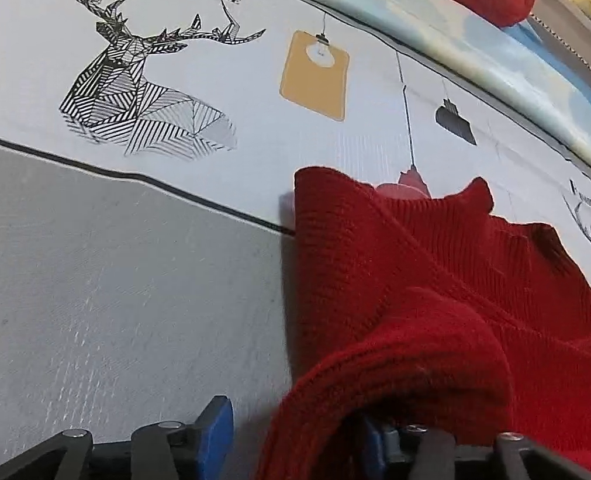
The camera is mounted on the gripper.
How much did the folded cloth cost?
Can't tell from the photo.
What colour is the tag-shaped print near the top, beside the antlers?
It is tan.
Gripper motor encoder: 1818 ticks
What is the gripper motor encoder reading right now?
1818 ticks
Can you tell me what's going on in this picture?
A crumpled piece of dark red fabric lies on a grey and white printed surface decorated with a line-drawn deer and hanging ornaments, with dark gripper parts at the bottom edge.
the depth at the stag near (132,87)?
10.9 inches
